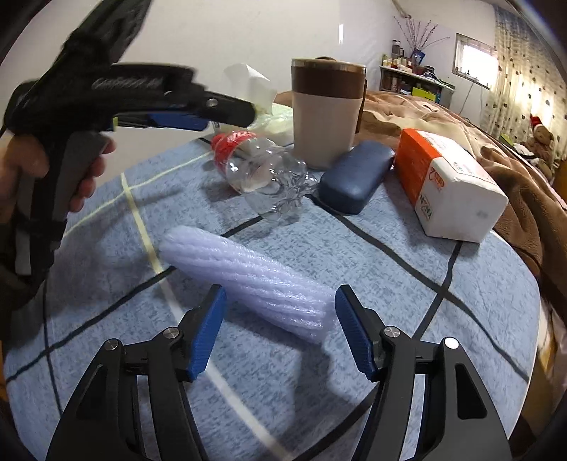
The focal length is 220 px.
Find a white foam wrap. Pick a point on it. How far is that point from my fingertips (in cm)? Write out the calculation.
Where the fingertips would meet: pixel (279, 295), depth ≈ 12.9 cm
White foam wrap: pixel (248, 280), depth ≈ 12.4 cm
Forward = object depth − fingertip depth = 12.4 − 12.9 = -0.5 cm
Right of the fingertips ≈ -1.8 cm
Down from the fingertips ≈ -1.0 cm
Distance = √(forward² + right² + down²) = √((-0.5)² + (-1.8)² + (-1.0)²) = 2.1 cm
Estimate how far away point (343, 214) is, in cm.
20.1
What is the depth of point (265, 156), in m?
0.178
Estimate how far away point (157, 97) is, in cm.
7.5
